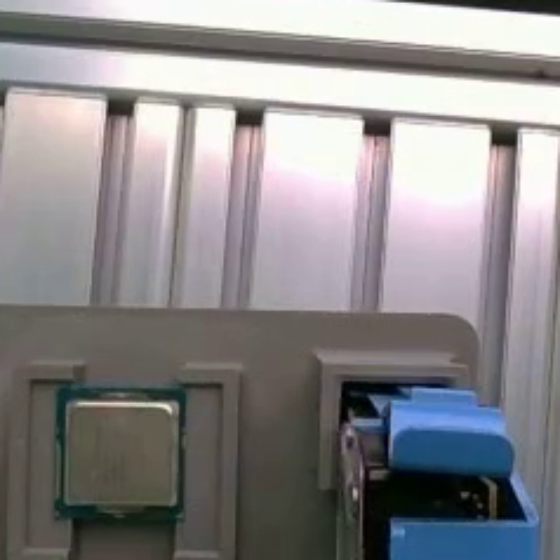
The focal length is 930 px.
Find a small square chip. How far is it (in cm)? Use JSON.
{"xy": [116, 434], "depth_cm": 25.9}
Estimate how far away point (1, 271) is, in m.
0.28
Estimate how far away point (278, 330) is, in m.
0.27
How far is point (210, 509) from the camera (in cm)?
26.5
